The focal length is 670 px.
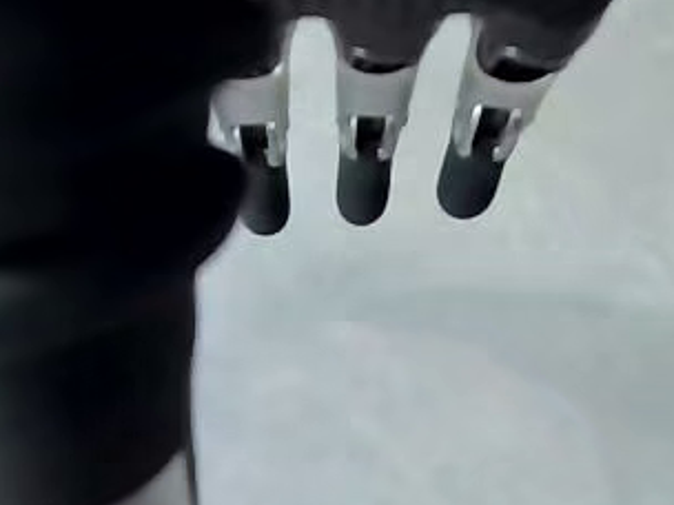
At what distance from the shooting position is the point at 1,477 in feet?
0.20

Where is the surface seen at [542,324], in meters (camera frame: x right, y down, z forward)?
(0.083, 0.029, 0.271)

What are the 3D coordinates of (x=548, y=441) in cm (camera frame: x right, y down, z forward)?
(8.4, 7.5, 26.0)

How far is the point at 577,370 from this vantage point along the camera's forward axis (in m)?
0.27

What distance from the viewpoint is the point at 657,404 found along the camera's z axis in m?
0.27

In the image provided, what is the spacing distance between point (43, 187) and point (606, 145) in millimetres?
282

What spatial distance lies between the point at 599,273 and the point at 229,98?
210 mm

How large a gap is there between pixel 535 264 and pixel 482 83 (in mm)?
158

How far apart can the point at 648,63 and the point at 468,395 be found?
0.17 meters

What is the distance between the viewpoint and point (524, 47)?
9.8 cm

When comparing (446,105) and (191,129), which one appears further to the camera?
(446,105)

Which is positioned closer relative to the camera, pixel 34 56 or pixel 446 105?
pixel 34 56

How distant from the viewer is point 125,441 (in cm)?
6.9

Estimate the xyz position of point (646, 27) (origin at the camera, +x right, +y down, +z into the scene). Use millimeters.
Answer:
(138, -100, 311)

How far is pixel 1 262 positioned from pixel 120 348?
0.047 feet

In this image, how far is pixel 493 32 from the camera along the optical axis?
0.306ft

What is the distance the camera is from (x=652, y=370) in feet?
0.90

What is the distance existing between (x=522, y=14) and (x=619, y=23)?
258 mm

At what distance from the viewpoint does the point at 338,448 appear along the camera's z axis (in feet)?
0.81

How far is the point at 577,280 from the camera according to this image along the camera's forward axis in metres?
0.28
